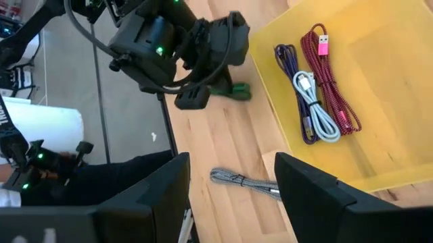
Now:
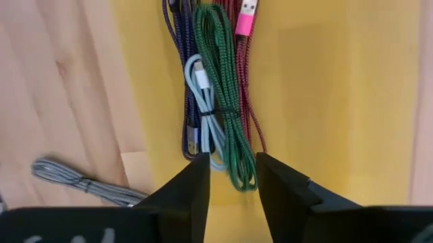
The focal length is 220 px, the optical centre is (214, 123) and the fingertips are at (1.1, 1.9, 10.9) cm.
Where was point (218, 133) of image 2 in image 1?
[324, 115]
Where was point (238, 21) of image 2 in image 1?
[318, 49]
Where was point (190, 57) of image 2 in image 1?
[295, 74]
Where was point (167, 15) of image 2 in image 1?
[278, 61]
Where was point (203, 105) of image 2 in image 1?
[308, 99]
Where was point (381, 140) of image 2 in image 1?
out of view
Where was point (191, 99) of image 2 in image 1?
[301, 99]
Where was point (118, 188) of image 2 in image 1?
[262, 181]
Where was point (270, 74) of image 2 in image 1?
[350, 71]
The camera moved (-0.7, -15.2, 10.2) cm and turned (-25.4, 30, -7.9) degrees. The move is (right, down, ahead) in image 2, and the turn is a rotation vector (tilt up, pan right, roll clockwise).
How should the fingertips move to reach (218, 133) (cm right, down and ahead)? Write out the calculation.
Match in image 1: (324, 115)
Lens distortion: small
Without the rotation = (324, 115) rotated by (25.4, -30, 7.9) degrees = (211, 22)
Parallax in y = 22 - 133 = -111 px
Pixels from centre = 22 - 123 = -101 px
Depth = (focal length × move down - pixels from centre × move ahead) / parallax = (220 × (-15.2) - (-101) × 10.2) / (-111) = (-3344 - (-1030.2)) / (-111) = -2313.8 / (-111) = 20.8 cm
Right of the camera = (x - centre x) × depth / focal length = (218 - 214) × 20.8 / 220 = 0.4 cm
Down from the camera = (y - centre y) × depth / focal length = (133 - 123) × 20.8 / 220 = 0.9 cm
From the fingertips = (right, down, depth) - fingertips = (0.4, 0.9, 20.8) - (1.1, 1.9, 10.9) = (-0.7, -1.0, 9.9) cm
Is that point where the fingertips would close? no
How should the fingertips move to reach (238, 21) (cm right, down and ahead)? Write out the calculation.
Match in image 1: (318, 49)
Lens distortion: small
Without the rotation = (318, 49) rotated by (25.4, -30, 7.9) degrees = (222, -59)
Parallax in y = -59 - 21 = -80 px
Pixels from centre = -59 - 123 = -182 px
Depth = (focal length × move down - pixels from centre × move ahead) / parallax = (220 × (-15.2) - (-182) × 10.2) / (-80) = (-3344 - (-1856.4)) / (-80) = -1487.6 / (-80) = 18.6 cm
Right of the camera = (x - centre x) × depth / focal length = (238 - 214) × 18.6 / 220 = 2.0 cm
Down from the camera = (y - centre y) × depth / focal length = (21 - 123) × 18.6 / 220 = -8.6 cm
From the fingertips = (right, down, depth) - fingertips = (2.0, -8.6, 18.6) - (1.1, 1.9, 10.9) = (0.9, -10.5, 7.7) cm
Is that point where the fingertips would close? no
